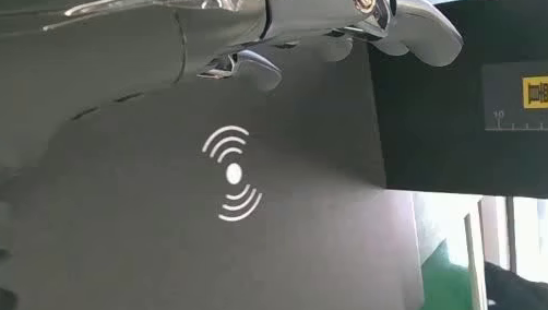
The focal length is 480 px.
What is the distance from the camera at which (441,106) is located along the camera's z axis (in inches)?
13.56

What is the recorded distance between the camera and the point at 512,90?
30.6 centimetres

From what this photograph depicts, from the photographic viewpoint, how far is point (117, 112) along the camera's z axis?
0.687ft

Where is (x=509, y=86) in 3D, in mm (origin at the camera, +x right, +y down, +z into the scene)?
(161, -47, 307)

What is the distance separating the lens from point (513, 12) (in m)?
0.29

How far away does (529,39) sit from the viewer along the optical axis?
0.29 metres

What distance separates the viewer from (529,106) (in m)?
0.30

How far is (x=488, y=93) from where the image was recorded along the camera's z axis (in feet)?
1.04

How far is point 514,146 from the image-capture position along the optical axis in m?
0.32

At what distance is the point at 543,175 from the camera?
0.31 meters
